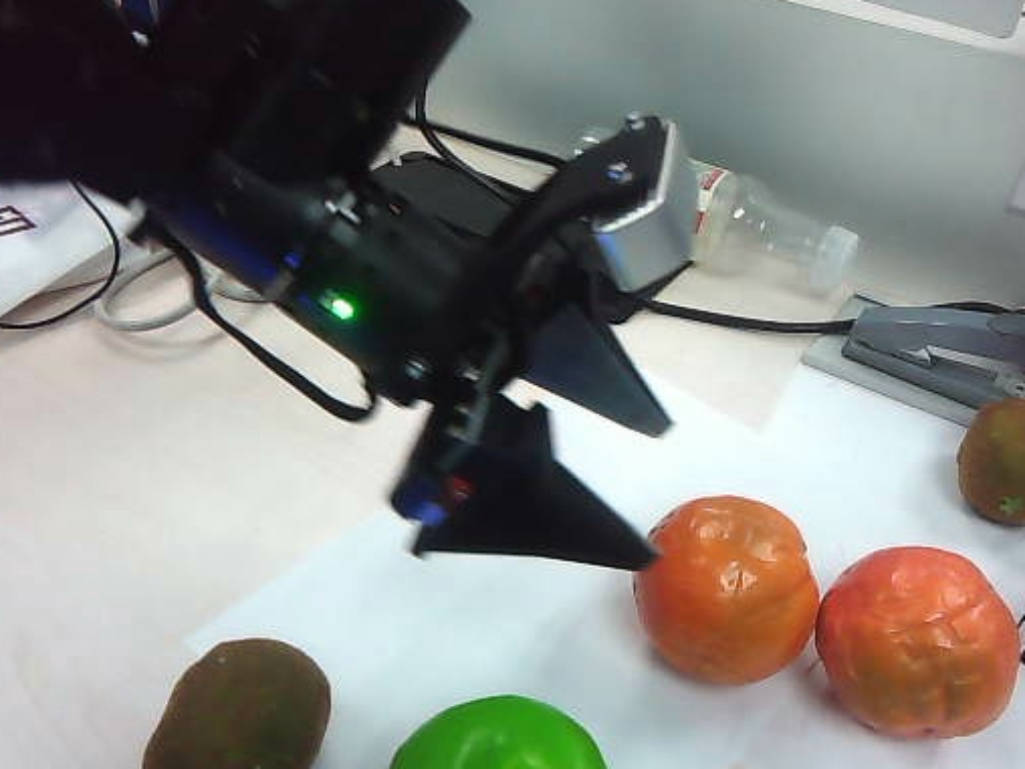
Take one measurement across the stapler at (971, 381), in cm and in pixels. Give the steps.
True size ~ 6.4 cm
Edge pixels: (956, 421), (998, 314)
Size in pixels = sqrt((998 - 956)**2 + (421 - 314)**2) = 115 px
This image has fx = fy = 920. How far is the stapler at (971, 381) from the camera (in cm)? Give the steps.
Depth = focal length * true size / size in pixels = 920 * 6.4 / 115 = 51.2 cm
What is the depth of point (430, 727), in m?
0.300
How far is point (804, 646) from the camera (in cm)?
41.1
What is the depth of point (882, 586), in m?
0.353
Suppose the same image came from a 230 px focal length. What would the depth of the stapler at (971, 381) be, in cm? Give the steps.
Depth = focal length * true size / size in pixels = 230 * 6.4 / 115 = 12.8 cm
